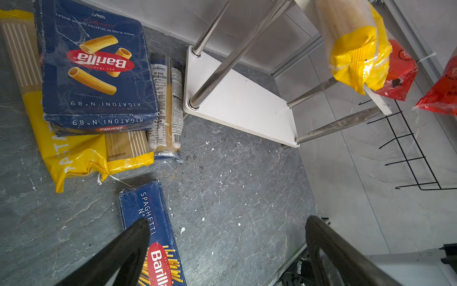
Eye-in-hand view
[request] Taking the red bag at pixel column 403, row 68 as the fixed target, in which direction, right or left, must the long Barilla box at pixel column 99, row 90 travel within the frame?
1. left
2. right
[reply] 2
[request] Would advancing the gripper 40 cm along its pointing direction leave the fingertips short of the point level with the long Barilla box at pixel column 99, row 90?
1. No
2. Yes
[reply] 1
[request] Suppose the gripper extends 23 cm forward. Do the fingertips end up beyond the point level with the red bag at pixel column 403, row 68?
1. No
2. Yes
[reply] 2
